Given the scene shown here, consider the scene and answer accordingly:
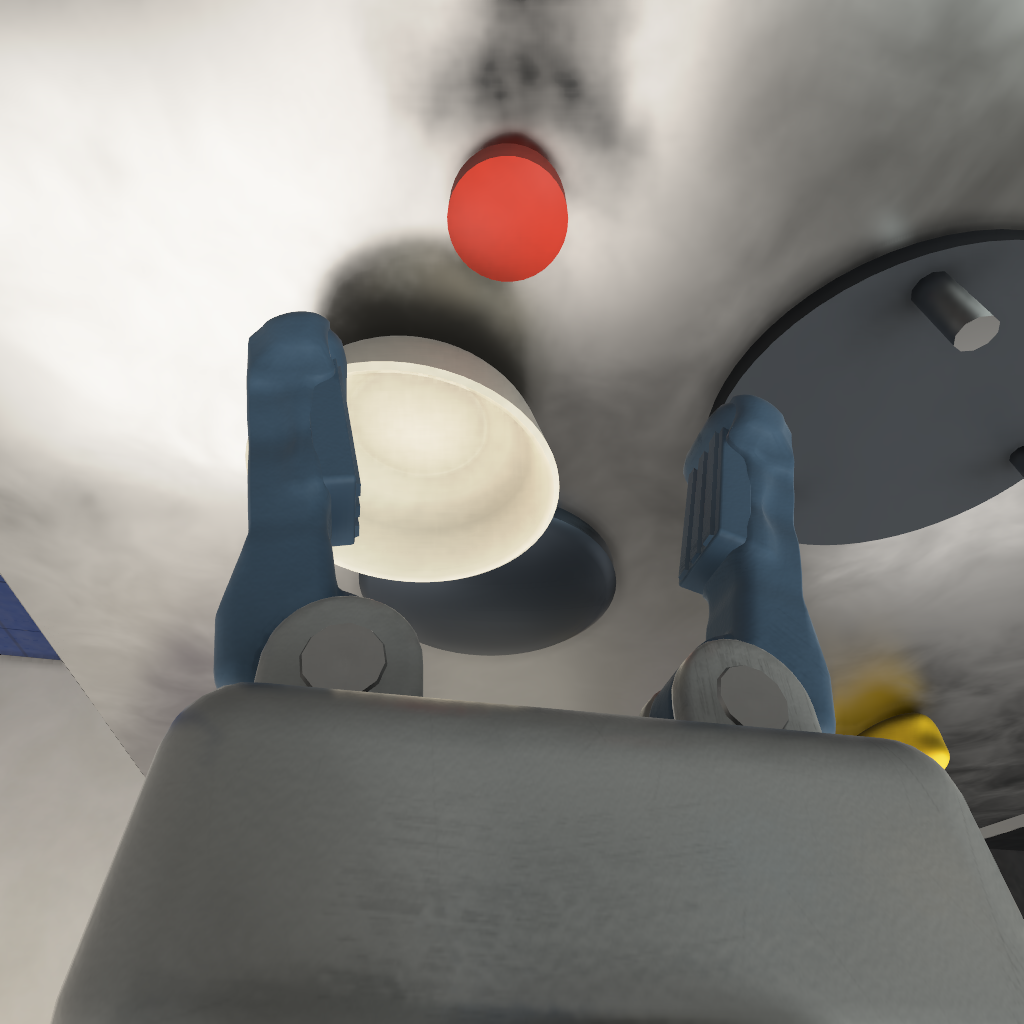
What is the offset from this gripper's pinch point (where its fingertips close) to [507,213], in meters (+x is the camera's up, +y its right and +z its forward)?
(0.063, -0.005, 0.048)

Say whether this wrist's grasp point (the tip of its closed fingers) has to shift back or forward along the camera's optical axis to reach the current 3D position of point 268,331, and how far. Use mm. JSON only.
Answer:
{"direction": "back", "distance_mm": 22}

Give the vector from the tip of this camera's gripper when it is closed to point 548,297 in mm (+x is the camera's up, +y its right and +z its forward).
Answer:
(51, 9, 82)

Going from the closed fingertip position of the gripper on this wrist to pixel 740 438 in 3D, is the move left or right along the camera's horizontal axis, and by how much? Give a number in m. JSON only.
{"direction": "right", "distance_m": 0.039}

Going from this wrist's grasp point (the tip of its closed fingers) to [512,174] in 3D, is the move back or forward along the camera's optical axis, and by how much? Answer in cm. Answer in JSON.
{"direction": "forward", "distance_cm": 4.2}

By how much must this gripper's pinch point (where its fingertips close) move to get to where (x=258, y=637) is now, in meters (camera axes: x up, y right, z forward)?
(-0.038, -0.033, -0.054)

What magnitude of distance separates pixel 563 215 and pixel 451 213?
33 mm

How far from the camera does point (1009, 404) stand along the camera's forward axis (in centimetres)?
22.7

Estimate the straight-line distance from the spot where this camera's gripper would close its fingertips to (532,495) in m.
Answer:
0.108

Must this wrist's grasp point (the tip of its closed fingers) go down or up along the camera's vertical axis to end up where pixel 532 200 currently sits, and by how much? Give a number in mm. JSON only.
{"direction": "up", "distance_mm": 65}

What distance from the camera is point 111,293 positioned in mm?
201

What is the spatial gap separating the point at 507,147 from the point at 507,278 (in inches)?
1.39

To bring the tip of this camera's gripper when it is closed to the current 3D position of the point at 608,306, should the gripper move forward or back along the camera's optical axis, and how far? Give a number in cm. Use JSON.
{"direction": "forward", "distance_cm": 8.4}

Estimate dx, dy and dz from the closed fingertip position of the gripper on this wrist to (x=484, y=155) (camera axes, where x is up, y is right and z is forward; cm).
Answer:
(7.7, -1.1, 4.4)

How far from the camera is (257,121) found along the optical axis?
6.45 inches

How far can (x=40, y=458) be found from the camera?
0.846 ft

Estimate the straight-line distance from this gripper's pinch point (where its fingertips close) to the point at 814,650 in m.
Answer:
0.070

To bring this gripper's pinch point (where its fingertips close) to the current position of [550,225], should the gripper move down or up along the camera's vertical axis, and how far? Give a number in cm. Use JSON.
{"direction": "up", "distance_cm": 6.1}

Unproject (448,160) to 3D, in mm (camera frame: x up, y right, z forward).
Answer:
(103, -19, 171)

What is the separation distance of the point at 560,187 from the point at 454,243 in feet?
0.115
